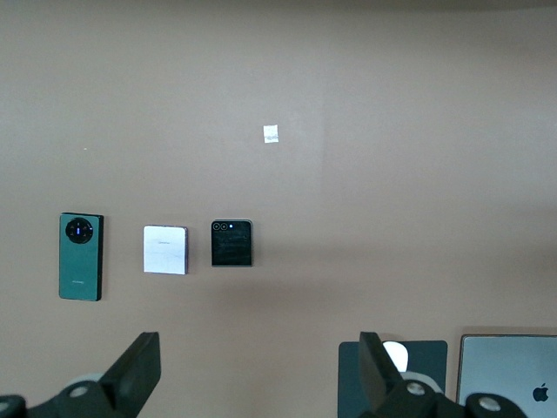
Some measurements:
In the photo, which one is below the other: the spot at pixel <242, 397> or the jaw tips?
the spot at pixel <242, 397>

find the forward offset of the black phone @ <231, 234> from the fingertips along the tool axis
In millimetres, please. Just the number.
438

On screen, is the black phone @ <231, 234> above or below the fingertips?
above

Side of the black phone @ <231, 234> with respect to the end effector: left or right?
left

